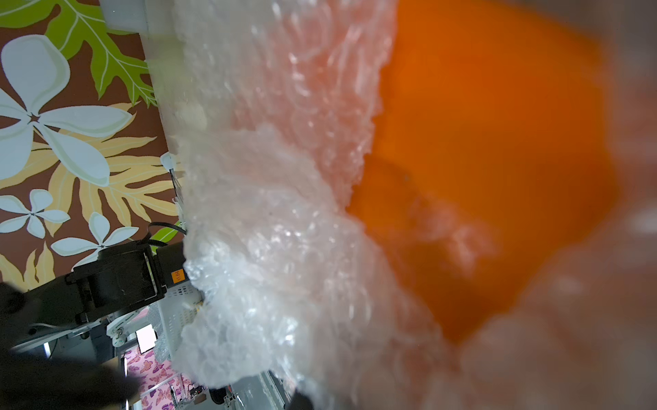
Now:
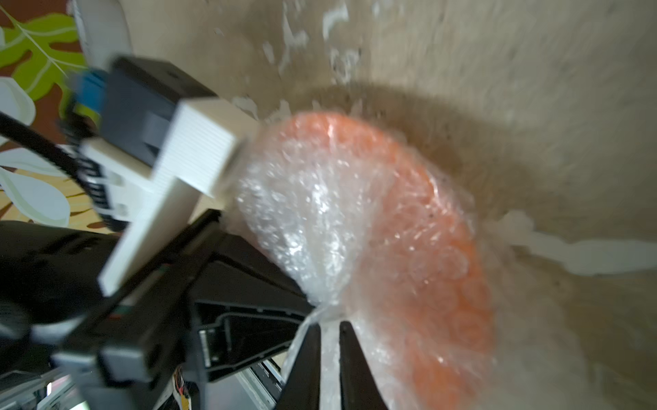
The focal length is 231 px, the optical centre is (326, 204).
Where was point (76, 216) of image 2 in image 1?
[115, 176]
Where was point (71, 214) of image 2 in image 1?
[111, 174]
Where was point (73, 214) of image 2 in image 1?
[113, 174]
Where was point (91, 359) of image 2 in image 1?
moved
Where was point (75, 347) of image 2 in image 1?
moved
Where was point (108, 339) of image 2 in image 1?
moved
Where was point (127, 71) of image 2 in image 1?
moved
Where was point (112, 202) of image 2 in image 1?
moved
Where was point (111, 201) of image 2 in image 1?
moved
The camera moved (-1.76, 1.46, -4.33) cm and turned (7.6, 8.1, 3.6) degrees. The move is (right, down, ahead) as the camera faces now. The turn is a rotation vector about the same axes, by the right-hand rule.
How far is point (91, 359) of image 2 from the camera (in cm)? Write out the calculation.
Same point in image 1: it moved, so can't triangulate
Estimated depth ≈ 8.3 cm
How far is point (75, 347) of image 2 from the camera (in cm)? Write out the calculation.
Same point in image 1: it moved, so can't triangulate
Estimated depth ≈ 8.4 cm
